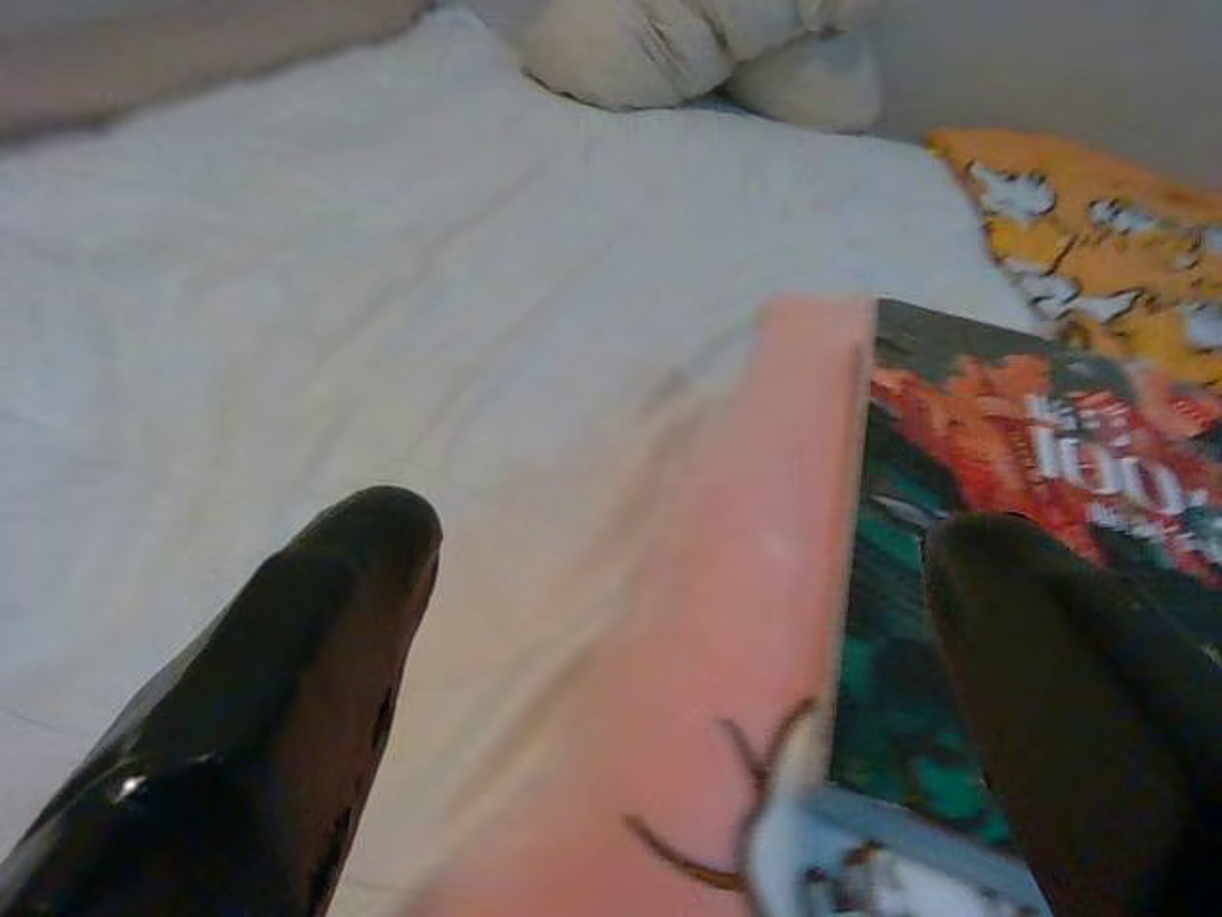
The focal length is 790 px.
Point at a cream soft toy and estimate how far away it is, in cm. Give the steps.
Location: (791, 58)
Opposite edges: (526, 65), (875, 65)
Size in the image = 875 − 526 = 349 px
Real size ≈ 44.7 cm
Distance = focal length × real size / size in the image = 790 × 44.7 / 349 = 101.2 cm
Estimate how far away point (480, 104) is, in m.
0.838
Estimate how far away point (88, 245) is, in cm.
48.7
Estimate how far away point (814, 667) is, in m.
0.185
